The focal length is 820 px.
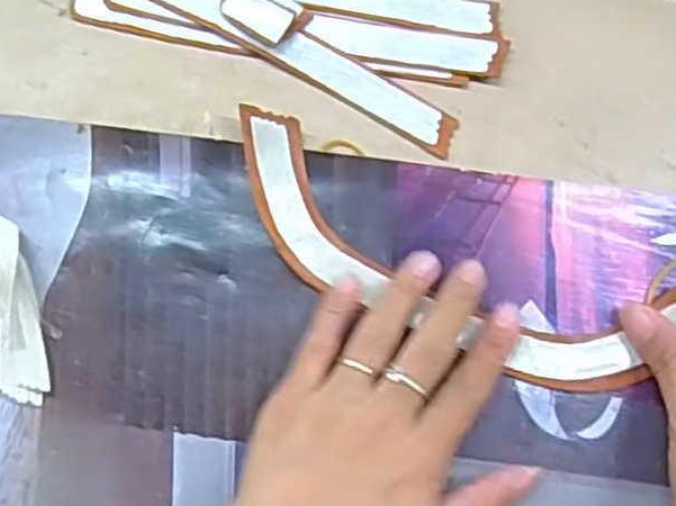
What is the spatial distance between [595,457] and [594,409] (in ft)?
0.064

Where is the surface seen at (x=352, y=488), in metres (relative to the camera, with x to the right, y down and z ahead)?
(0.005, 0.089, 0.323)

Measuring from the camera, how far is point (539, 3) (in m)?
0.402

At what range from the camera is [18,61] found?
15.52 inches

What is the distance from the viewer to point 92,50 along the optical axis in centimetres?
39.7

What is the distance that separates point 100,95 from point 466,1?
187 mm

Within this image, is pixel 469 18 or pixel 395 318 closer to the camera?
pixel 395 318

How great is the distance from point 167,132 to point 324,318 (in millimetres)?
117

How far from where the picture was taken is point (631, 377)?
1.225ft

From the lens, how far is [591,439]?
0.370 m

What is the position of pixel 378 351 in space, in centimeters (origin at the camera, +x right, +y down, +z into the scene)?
(1.7, 4.1, 35.3)

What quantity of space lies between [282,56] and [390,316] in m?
0.137

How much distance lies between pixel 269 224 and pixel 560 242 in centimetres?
13.4

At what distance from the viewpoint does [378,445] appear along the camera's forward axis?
332 mm

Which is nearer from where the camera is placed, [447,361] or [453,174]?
[447,361]

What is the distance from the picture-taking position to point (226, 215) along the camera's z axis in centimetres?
38.4

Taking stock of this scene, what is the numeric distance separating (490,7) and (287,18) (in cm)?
10.1

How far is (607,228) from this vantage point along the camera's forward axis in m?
0.386

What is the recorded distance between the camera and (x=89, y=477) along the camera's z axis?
360mm

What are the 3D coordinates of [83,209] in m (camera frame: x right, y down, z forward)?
(-0.120, -0.021, 0.383)
